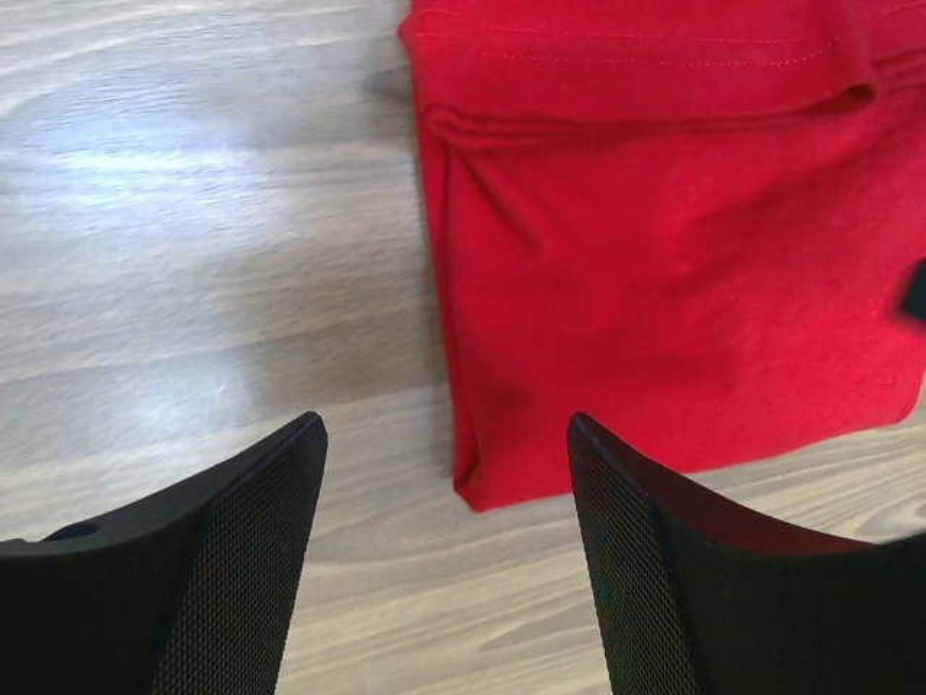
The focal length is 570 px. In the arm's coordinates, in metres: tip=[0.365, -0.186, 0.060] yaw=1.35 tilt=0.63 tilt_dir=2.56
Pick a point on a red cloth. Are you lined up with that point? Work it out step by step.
Red cloth: at (676, 187)
Going straight down, the gripper lands at: (414, 374)
Error right in the picture ≈ 0.079 m
Error up in the picture ≈ 0.060 m
Picture right, in the arm's axes = (cos(yaw), sin(yaw)) = (cos(1.35), sin(1.35)) = (0.219, 0.976)
Picture up, in the arm's axes = (-sin(yaw), cos(yaw)) = (-0.976, 0.219)
Move = error right × picture right + error up × picture up = 0.079 × (0.219, 0.976) + 0.060 × (-0.976, 0.219) = (-0.041, 0.090) m
Goal = tip + move = (0.365, -0.186) + (-0.041, 0.090) = (0.324, -0.096) m
Distance to move = √((-0.041)² + 0.090²) = 0.099 m
Lined up (within 0.02 m)? 0.099 ≥ 0.02, so no
